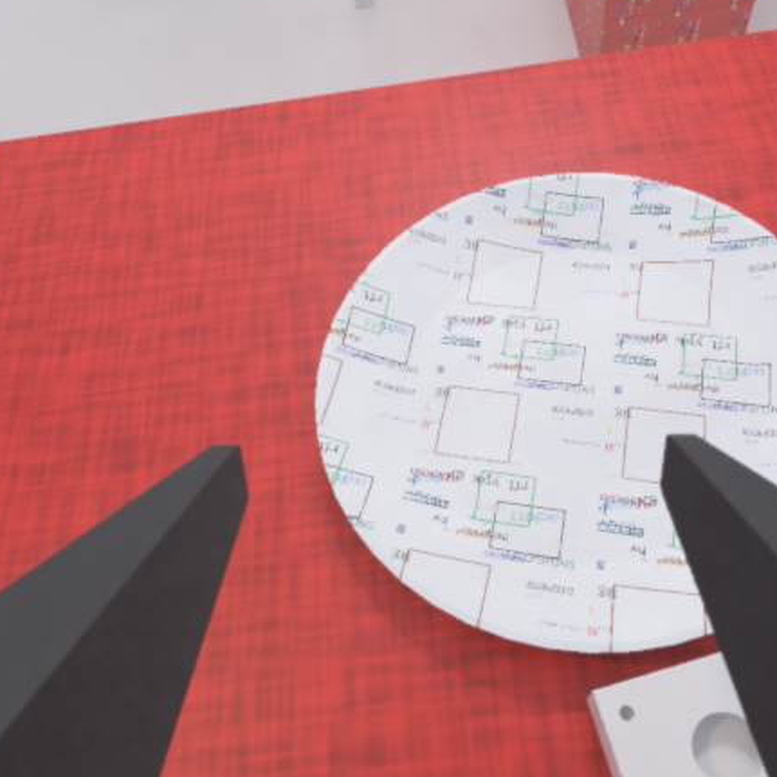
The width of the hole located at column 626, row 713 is 0.2 inches.
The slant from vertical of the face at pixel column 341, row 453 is 62 deg.
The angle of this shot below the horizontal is 59 deg.
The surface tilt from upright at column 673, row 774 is 90 deg.
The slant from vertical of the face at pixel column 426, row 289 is 69 deg.
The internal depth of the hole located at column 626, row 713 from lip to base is 0.2 inches.
